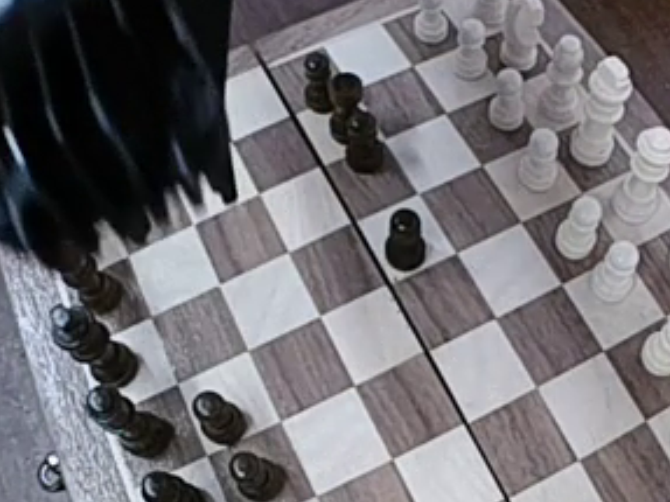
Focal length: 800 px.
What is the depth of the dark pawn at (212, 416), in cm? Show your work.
Real span ≈ 2.1 cm
Opposite edges: (193, 403), (242, 436)
Apparent span = √((242 - 193)² + (436 - 403)²) = 59 px
Distance from the camera = focal length · real span / apparent span = 800 · 2.1 / 59 = 28.5 cm
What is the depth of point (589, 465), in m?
0.262
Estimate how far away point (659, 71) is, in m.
0.362
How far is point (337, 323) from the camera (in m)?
0.296
